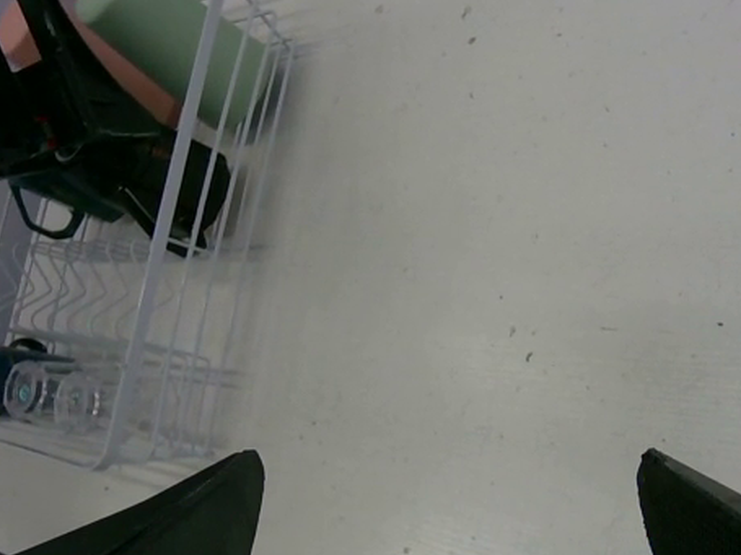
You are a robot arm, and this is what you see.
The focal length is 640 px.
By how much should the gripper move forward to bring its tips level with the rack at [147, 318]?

That'd be 22.8 cm.

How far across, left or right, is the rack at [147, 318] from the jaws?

Roughly 21.1 cm to the left for the rack at [147, 318].

